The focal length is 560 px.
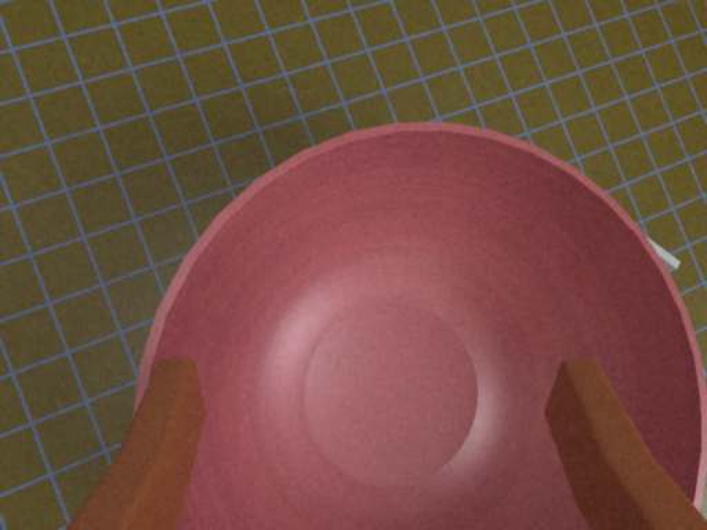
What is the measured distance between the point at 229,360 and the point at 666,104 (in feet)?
0.83

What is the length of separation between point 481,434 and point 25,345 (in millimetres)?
188

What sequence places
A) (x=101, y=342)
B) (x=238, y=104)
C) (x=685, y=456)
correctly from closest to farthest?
(x=685, y=456)
(x=101, y=342)
(x=238, y=104)

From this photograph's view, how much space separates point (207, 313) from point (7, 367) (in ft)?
0.28

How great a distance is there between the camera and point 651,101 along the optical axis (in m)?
0.29

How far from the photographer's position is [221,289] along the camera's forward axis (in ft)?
0.65

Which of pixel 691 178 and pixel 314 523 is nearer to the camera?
pixel 314 523

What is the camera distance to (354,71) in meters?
0.26

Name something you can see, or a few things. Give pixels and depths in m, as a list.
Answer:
- bowl [419,337]: 0.245 m

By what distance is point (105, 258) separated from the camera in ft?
0.74

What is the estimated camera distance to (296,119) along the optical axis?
0.815ft

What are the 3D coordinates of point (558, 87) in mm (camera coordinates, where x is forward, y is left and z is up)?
(279, -102, 88)

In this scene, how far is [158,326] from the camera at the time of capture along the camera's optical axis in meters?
0.16

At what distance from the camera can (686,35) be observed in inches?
11.83

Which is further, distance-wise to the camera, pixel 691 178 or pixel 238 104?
pixel 691 178

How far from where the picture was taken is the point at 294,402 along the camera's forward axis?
229mm

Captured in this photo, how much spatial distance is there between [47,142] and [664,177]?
11.33 inches

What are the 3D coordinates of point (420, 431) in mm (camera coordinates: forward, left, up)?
(240, -29, -71)
